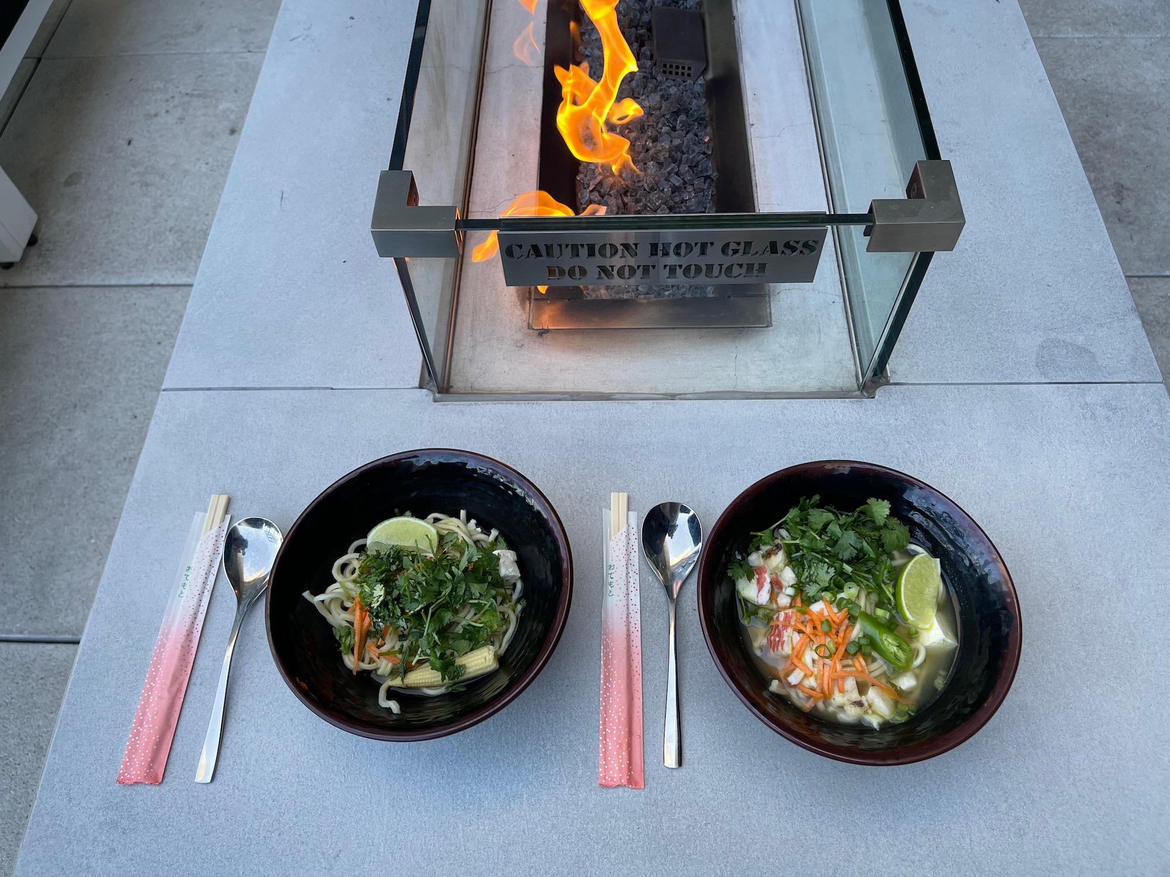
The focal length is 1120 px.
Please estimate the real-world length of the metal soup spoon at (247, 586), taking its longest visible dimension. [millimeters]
191 mm end to end.
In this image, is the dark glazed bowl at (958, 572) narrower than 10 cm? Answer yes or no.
no
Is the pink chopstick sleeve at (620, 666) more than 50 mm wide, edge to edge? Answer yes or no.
no
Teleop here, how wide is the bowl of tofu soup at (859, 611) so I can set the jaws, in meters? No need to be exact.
0.21 m wide.
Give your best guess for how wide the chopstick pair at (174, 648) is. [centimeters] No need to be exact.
The chopstick pair at (174, 648): about 3 cm.
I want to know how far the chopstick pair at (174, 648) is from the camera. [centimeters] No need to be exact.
The chopstick pair at (174, 648) sits about 78 cm away.
